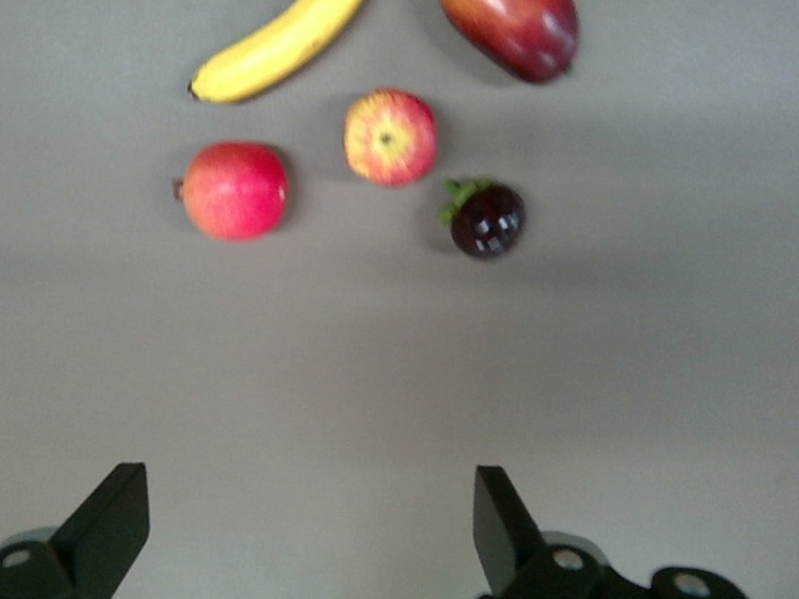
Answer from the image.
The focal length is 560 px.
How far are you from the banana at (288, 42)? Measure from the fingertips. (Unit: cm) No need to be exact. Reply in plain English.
Measured at the fingertips, my distance to the banana at (288, 42) is 33 centimetres.

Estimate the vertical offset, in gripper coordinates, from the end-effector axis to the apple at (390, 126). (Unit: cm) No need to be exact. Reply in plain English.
The up/down move of the end effector in its own frame that lines it up with the apple at (390, 126) is 15 centimetres up.

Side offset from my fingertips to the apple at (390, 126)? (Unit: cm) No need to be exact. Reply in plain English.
The off-center distance of the apple at (390, 126) from the gripper centerline is 4 centimetres to the right.

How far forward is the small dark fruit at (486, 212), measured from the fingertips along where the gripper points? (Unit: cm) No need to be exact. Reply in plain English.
The along-axis distance from the fingertips to the small dark fruit at (486, 212) works out to 26 centimetres.

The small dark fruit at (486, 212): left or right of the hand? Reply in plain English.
To bring the tool in line with the small dark fruit at (486, 212), nudge it right.

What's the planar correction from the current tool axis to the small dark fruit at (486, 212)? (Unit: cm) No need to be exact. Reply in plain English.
In the gripper's frame, pointing the fingers straight at the small dark fruit at (486, 212) calls for a shift of 12 centimetres to the right and 9 centimetres up.

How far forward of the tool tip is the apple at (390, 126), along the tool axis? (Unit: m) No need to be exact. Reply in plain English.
Depth-wise, along the approach, the apple at (390, 126) lies in front of the fingers by 0.24 metres.

